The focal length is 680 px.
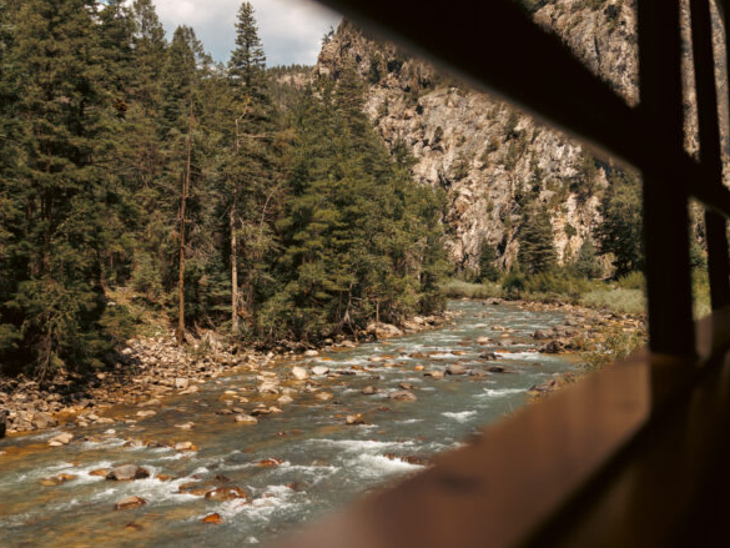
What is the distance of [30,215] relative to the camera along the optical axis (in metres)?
21.3

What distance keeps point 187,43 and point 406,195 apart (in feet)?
55.7

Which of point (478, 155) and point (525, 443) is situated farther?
point (478, 155)

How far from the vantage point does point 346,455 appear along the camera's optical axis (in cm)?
1287

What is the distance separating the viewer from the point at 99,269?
22.1m

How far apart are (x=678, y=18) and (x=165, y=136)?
3781cm

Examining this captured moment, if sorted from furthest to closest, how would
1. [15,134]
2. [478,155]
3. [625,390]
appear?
1. [478,155]
2. [15,134]
3. [625,390]

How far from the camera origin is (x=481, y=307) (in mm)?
46705

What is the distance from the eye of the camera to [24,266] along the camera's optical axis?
806 inches

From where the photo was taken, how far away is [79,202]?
839 inches

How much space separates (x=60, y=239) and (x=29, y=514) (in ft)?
41.8

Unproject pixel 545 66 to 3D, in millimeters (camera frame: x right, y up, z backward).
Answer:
(149, 174, -591)

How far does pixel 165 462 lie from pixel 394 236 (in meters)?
26.3

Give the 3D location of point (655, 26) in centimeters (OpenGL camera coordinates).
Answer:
(56, 48, -140)

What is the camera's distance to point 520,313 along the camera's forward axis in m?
40.4

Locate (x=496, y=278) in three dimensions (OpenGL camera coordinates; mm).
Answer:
(11202, -334, -62281)

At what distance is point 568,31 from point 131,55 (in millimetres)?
48011

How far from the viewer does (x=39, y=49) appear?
20515mm

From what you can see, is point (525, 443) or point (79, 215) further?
point (79, 215)

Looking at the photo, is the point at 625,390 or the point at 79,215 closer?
the point at 625,390

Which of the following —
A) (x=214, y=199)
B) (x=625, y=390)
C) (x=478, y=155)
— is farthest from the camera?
(x=478, y=155)

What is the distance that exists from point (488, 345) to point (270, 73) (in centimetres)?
1918

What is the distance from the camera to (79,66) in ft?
68.1
